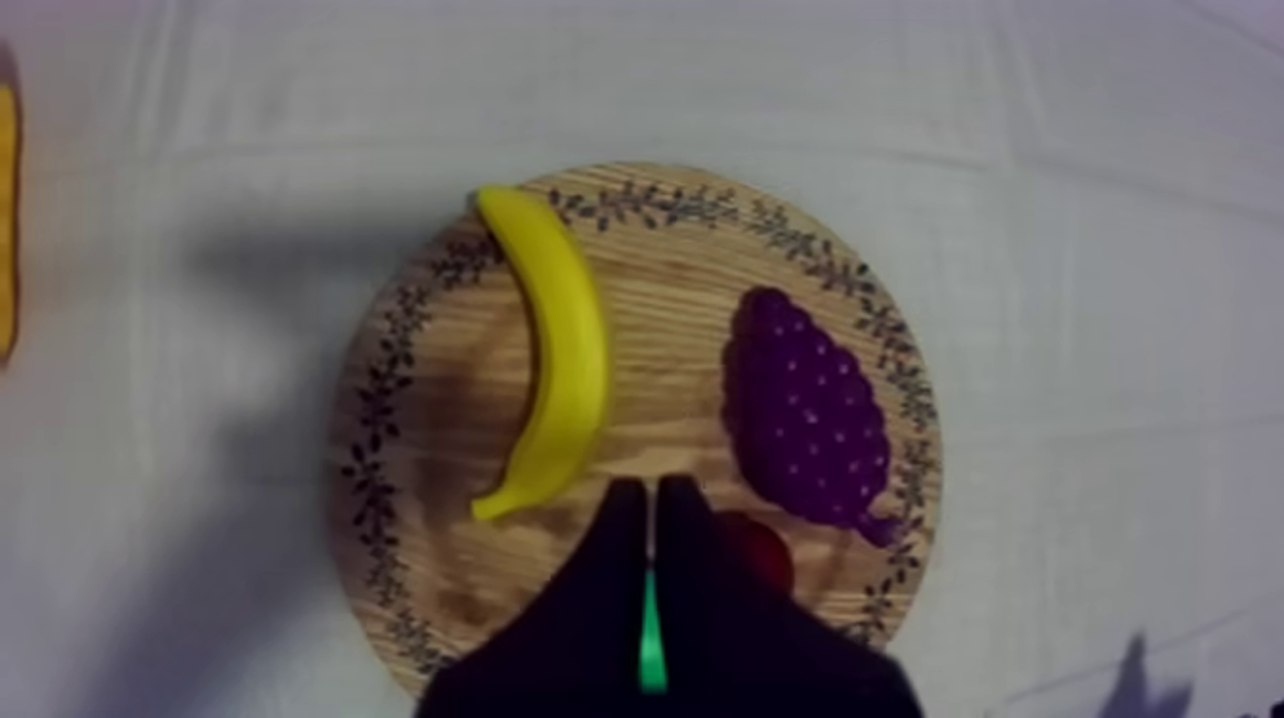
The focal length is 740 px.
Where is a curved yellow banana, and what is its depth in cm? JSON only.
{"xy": [555, 447], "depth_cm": 34.0}
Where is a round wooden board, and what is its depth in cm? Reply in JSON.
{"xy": [688, 237], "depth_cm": 37.4}
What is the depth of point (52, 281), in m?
0.323
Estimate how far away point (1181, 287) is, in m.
0.463
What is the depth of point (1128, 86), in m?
0.476
